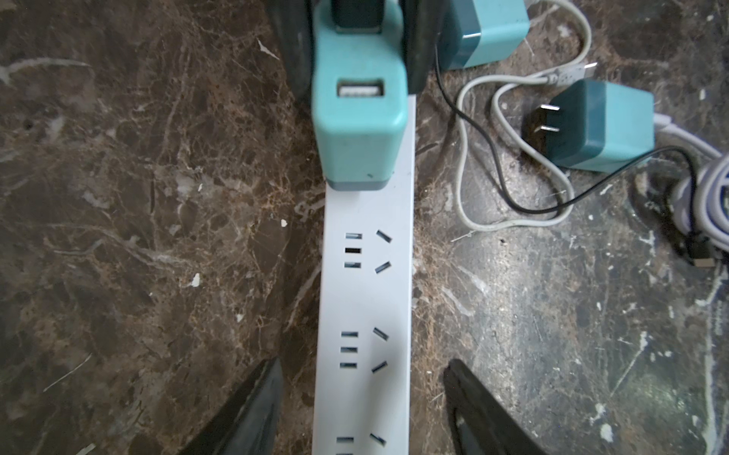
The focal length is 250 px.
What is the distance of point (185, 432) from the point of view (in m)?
0.136

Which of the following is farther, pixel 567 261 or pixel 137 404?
pixel 567 261

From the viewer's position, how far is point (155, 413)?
13.6 centimetres

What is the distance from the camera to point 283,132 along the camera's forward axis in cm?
15.4

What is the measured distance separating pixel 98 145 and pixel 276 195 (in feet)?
0.346

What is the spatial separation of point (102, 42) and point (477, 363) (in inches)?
11.25

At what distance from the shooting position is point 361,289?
0.118 meters

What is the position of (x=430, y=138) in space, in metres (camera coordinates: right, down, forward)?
(0.043, -0.052, 0.160)

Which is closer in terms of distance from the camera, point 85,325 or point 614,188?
point 85,325

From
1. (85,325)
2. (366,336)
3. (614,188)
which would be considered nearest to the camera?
(366,336)

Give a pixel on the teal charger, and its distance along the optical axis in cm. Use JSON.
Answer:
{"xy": [358, 130], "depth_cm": 6.6}

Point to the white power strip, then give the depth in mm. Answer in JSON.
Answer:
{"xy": [367, 283], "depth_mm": 118}

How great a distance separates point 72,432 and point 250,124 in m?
0.181

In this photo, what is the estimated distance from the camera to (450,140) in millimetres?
161

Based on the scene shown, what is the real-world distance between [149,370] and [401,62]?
0.183m

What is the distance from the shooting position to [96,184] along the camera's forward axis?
14.5 cm

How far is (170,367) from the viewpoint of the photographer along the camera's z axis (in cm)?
13.9

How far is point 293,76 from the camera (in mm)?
67

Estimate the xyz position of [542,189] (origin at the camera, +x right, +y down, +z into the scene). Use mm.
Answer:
(115, -23, 162)
